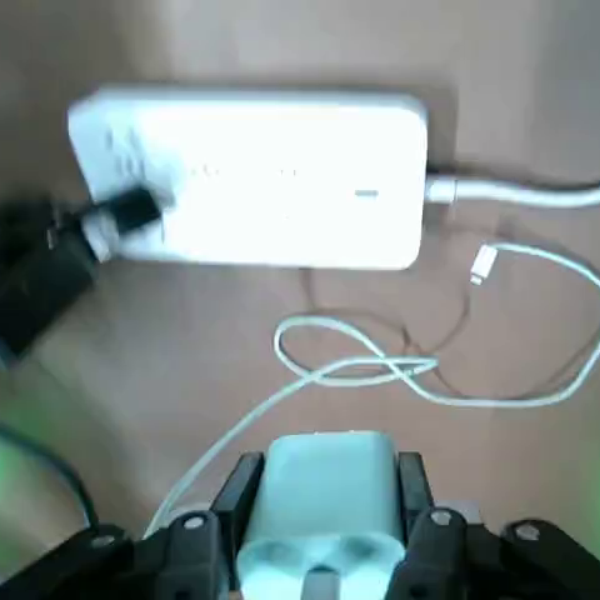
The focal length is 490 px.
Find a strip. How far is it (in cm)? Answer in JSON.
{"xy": [251, 176], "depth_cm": 25.0}
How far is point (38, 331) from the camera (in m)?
0.205
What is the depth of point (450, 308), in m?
0.327
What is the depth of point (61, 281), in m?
0.218
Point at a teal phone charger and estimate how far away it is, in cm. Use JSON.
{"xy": [325, 494], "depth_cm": 12.6}
